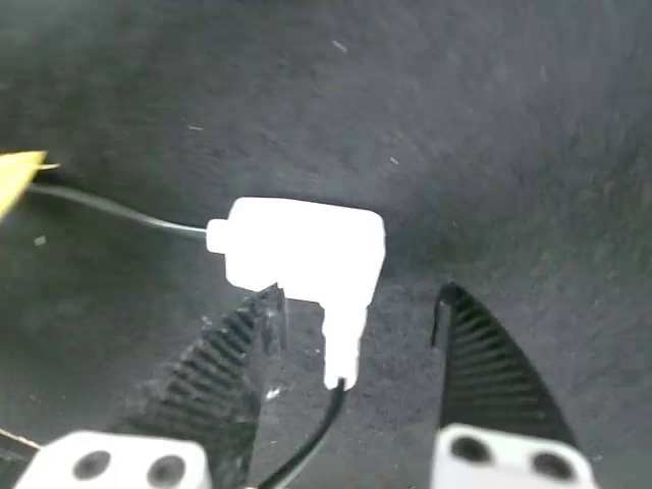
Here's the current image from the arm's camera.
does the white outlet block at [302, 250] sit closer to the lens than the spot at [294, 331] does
yes
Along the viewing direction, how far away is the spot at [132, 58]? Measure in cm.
approx. 13.0 cm
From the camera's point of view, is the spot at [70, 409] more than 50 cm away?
no
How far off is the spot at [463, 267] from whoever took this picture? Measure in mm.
approx. 162 mm
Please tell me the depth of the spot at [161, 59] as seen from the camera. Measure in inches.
approx. 5.1 in
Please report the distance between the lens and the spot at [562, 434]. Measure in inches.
approx. 3.1 in
